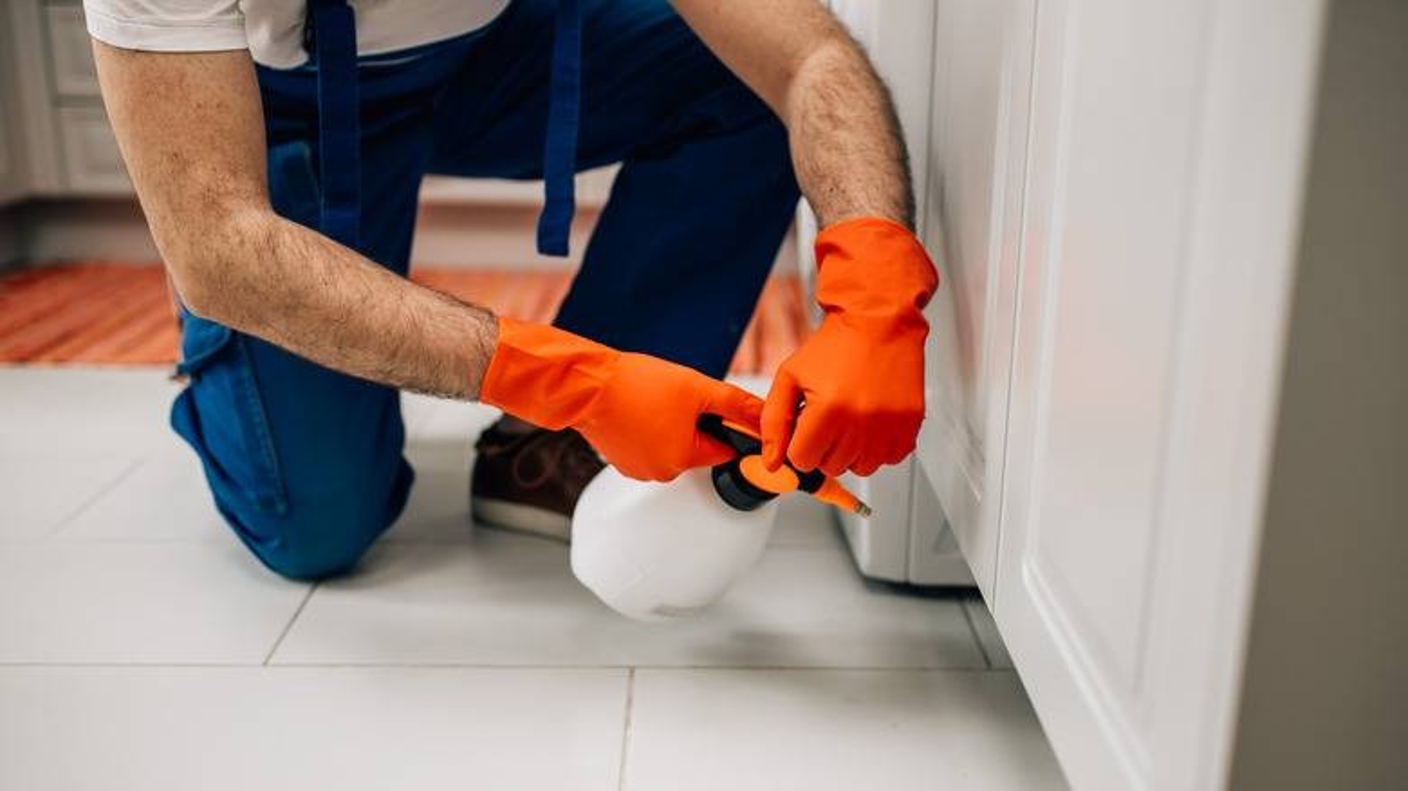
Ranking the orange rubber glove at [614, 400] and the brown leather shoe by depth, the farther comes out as the brown leather shoe.
